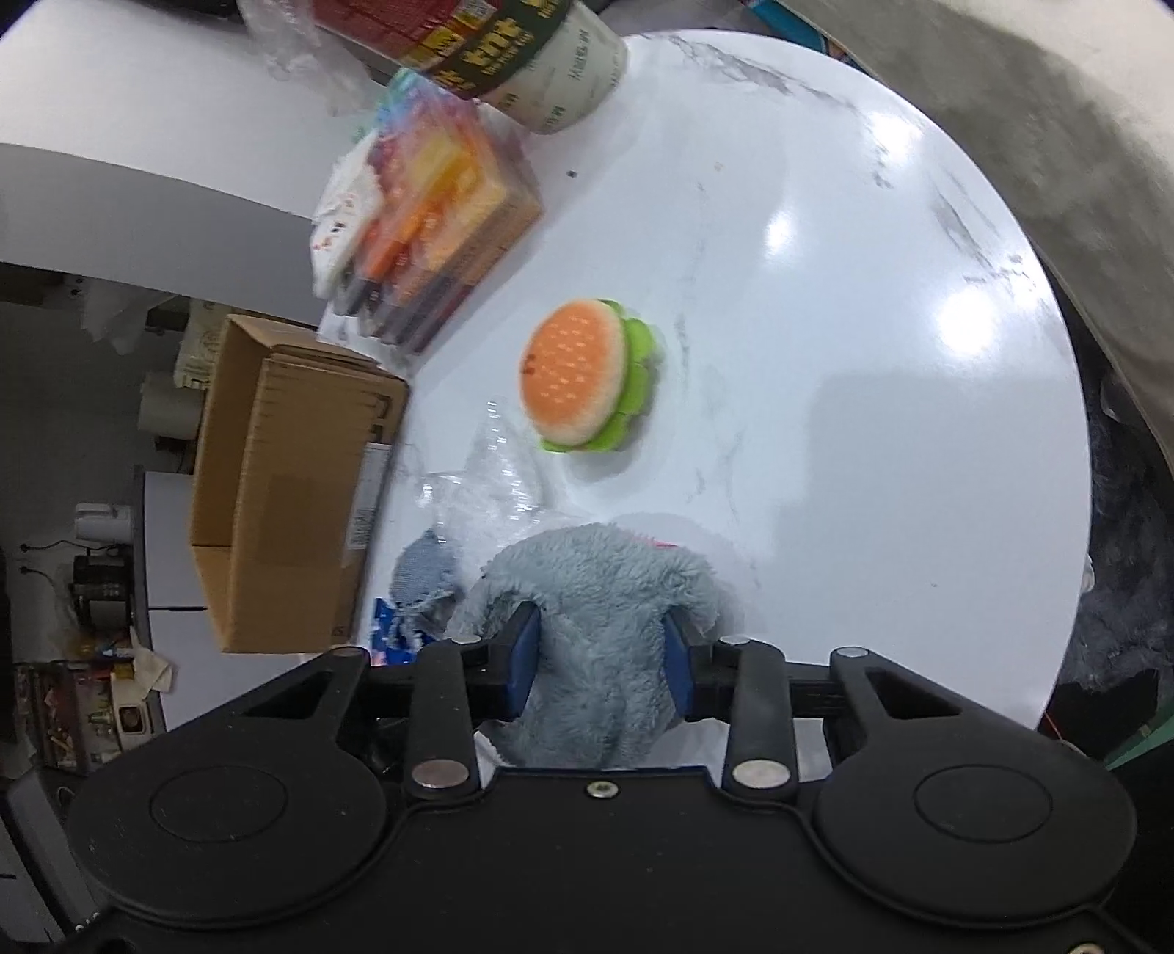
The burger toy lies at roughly 7.9 in from the camera.
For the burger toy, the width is 2.1 in.
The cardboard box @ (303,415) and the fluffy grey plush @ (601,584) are 8.8 in apart.
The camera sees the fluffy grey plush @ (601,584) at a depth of 5.5 in.
